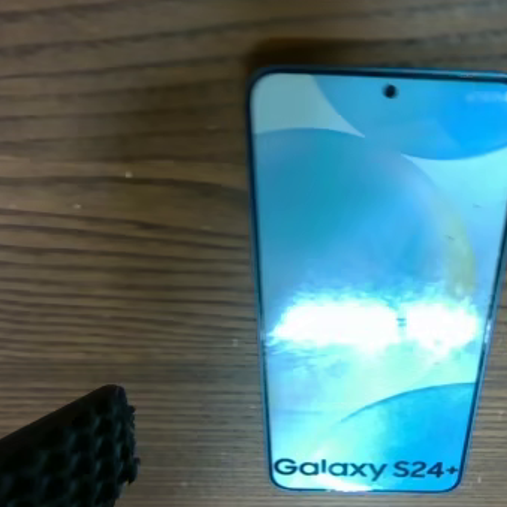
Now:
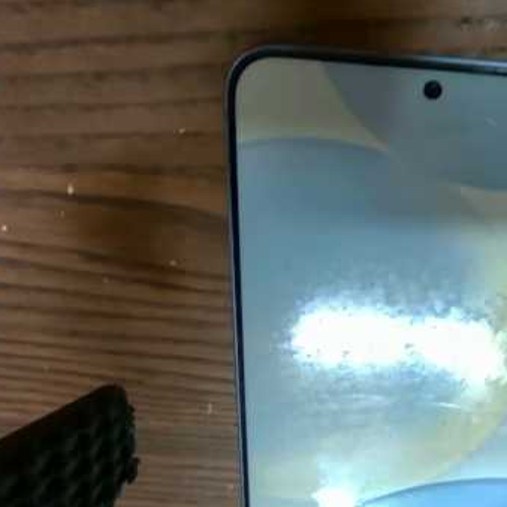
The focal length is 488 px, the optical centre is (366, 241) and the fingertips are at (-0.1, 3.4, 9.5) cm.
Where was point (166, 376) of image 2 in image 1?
[201, 317]
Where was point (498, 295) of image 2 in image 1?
[446, 238]
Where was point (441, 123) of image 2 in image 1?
[398, 115]
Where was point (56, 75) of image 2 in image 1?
[119, 90]
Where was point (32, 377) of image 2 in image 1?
[96, 324]
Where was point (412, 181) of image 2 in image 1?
[380, 157]
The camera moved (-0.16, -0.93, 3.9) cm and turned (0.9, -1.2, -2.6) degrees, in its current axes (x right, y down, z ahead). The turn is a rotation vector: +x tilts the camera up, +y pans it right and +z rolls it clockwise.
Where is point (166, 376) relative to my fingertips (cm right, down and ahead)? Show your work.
Same point in image 1: (201, 317)
Lens distortion: small
Without the rotation = (201, 317) rotated by (-0.9, 1.2, 2.6) degrees = (208, 317)
Parallax in y = 317 - 376 = -59 px
Pixels from centre = 317 - 241 = 76 px
Depth = (focal length · move down - pixels from centre · move ahead) / parallax = (488 · (-0.93) - 76 · 3.9) / (-59) = (-453.84 - 296.4) / (-59) = -750.24 / (-59) = 12.7 cm
Right of the camera = (x - centre x) · depth / focal length = (166 - 366) · 12.7 / 488 = -5.2 cm
Down from the camera = (y - centre y) · depth / focal length = (376 - 241) · 12.7 / 488 = 3.5 cm
From the fingertips = (right, down, depth) - fingertips = (-5.2, 3.5, 12.7) - (-0.1, 3.4, 9.5) = (-5.1, 0.1, 3.2) cm
Is that point where the fingertips would close? no
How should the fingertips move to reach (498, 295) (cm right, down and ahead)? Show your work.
Same point in image 1: (446, 238)
Lens distortion: small
Without the rotation = (446, 238) rotated by (-0.9, 1.2, 2.6) degrees = (456, 250)
Parallax in y = 250 - 295 = -45 px
Pixels from centre = 250 - 241 = 9 px
Depth = (focal length · move down - pixels from centre · move ahead) / parallax = (488 · (-0.93) - 9 · 3.9) / (-45) = (-453.84 - 35.1) / (-45) = -488.94 / (-45) = 10.9 cm
Right of the camera = (x - centre x) · depth / focal length = (498 - 366) · 10.9 / 488 = 2.9 cm
Down from the camera = (y - centre y) · depth / focal length = (295 - 241) · 10.9 / 488 = 1.2 cm
From the fingertips = (right, down, depth) - fingertips = (2.9, 1.2, 10.9) - (-0.1, 3.4, 9.5) = (3.0, -2.2, 1.4) cm
Is that point where the fingertips would close? no
